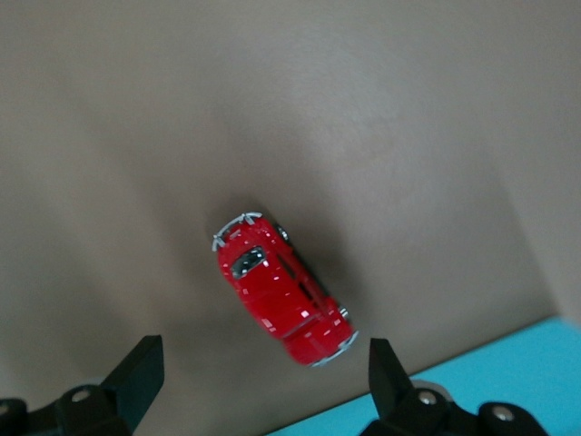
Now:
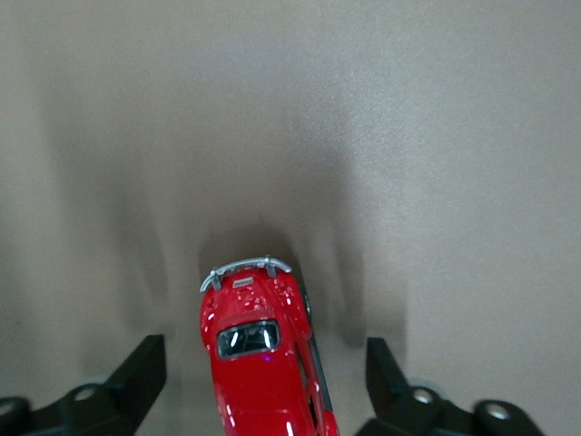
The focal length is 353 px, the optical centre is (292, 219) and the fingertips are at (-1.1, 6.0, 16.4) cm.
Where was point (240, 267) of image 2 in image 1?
[230, 227]
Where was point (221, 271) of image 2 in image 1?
[219, 233]
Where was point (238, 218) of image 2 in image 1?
[218, 198]
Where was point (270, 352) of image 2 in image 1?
[263, 263]
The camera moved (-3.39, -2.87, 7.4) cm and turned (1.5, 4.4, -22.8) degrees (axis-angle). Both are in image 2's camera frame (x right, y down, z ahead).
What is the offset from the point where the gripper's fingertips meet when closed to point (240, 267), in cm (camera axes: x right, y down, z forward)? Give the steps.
Match in image 1: (230, 227)
Lens distortion: small
Corrected for the turn = (230, 227) rotated by (-1.5, -4.4, 22.8) degrees = (202, 206)
Shift in y = 206 - 267 = -61 px
Pixels from centre = 206 - 219 = -13 px
Depth = (focal length * move down - pixels from centre * move ahead) / shift = (353 * (-2.87) - (-13) * 7.4) / (-61) = (-1013.11 - (-96.2)) / (-61) = -916.91 / (-61) = 15.0 cm
Right of the camera = (x - centre x) * depth / focal length = (240 - 292) * 15.0 / 353 = -2.2 cm
Down from the camera = (y - centre y) * depth / focal length = (267 - 219) * 15.0 / 353 = 2.0 cm
Offset = (right, down, depth) - fingertips = (-2.2, 2.0, 15.0) - (-1.1, 6.0, 16.4) = (-1.1, -4.0, -1.4) cm
Between the fingers? no
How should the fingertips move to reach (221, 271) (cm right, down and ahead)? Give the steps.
Match in image 1: (219, 233)
Lens distortion: small
Corrected for the turn = (219, 233) rotated by (-1.5, -4.4, 22.8) degrees = (189, 207)
Shift in y = 207 - 271 = -64 px
Pixels from centre = 207 - 219 = -12 px
Depth = (focal length * move down - pixels from centre * move ahead) / shift = (353 * (-2.87) - (-12) * 7.4) / (-64) = (-1013.11 - (-88.8)) / (-64) = -924.31 / (-64) = 14.4 cm
Right of the camera = (x - centre x) * depth / focal length = (221 - 292) * 14.4 / 353 = -2.9 cm
Down from the camera = (y - centre y) * depth / focal length = (271 - 219) * 14.4 / 353 = 2.1 cm
Offset = (right, down, depth) - fingertips = (-2.9, 2.1, 14.4) - (-1.1, 6.0, 16.4) = (-1.8, -3.9, -2.0) cm
Between the fingers? no
